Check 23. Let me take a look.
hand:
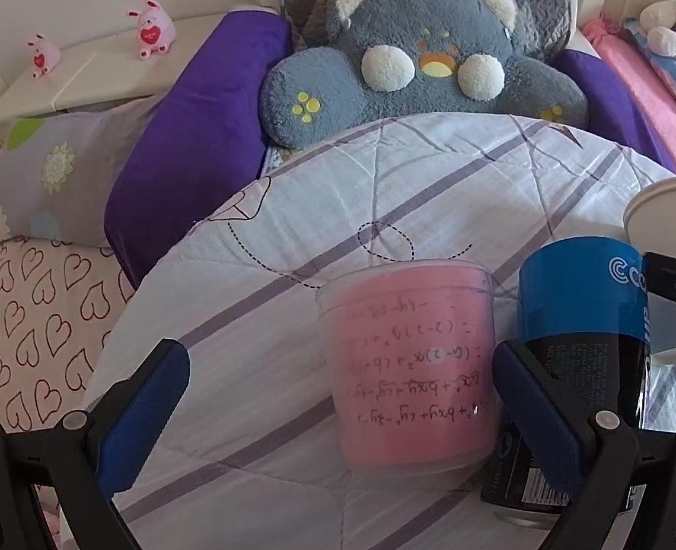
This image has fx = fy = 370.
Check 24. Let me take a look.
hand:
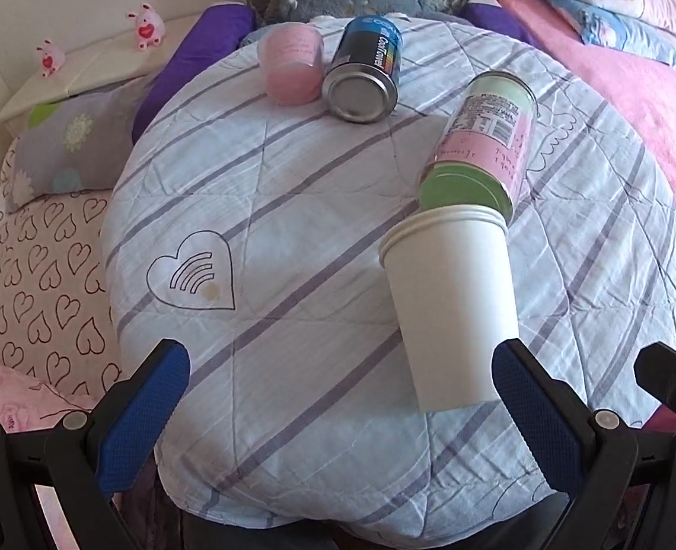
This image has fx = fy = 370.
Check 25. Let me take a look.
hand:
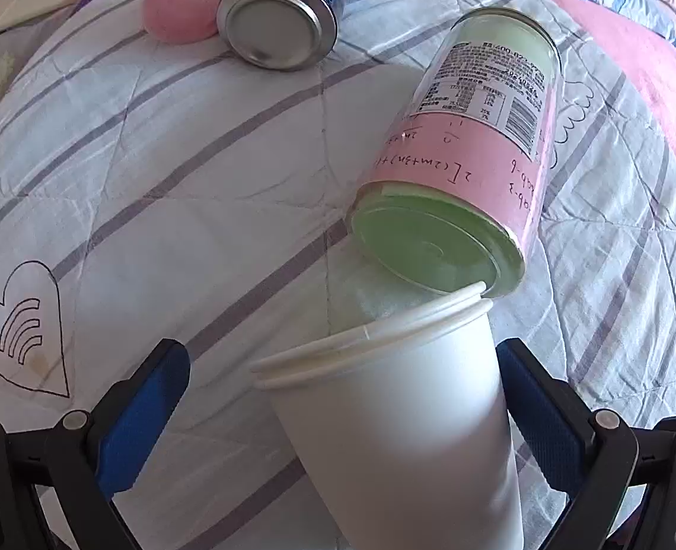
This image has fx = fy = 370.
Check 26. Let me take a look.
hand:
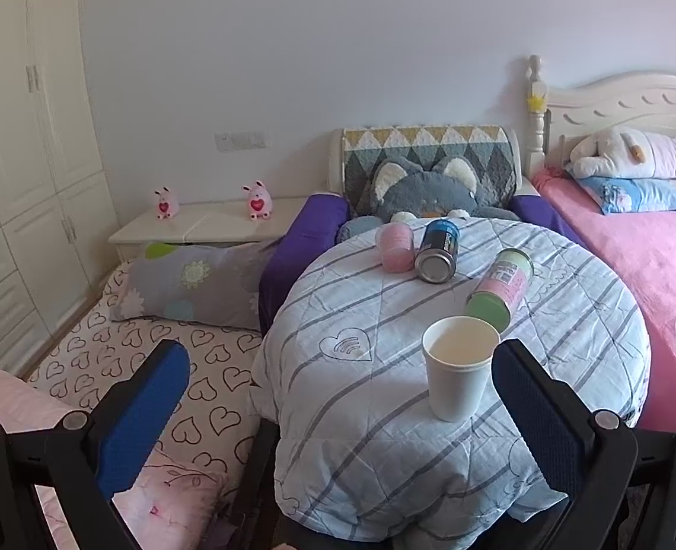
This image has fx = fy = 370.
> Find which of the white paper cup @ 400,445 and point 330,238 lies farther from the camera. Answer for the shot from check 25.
point 330,238
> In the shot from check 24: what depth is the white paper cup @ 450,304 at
6.5 in
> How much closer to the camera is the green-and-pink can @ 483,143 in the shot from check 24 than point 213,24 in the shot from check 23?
23.7 in
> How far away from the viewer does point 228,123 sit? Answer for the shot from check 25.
6.4 in
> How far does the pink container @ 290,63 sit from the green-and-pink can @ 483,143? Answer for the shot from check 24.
7.3 in
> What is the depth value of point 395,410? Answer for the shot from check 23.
4.2 in
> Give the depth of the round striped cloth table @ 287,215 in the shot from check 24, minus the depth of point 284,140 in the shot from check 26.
-50.1 in
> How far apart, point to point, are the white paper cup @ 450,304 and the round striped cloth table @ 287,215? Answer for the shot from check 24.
5.3 in
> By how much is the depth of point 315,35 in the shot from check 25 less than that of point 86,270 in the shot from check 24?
23.1 in
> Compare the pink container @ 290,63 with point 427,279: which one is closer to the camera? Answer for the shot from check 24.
point 427,279
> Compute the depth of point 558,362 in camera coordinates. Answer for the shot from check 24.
7.5 in
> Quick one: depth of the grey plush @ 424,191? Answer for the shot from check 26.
46.3 in
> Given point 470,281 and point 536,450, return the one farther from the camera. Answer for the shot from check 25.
point 470,281
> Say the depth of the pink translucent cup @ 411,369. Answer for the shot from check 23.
4.3 in
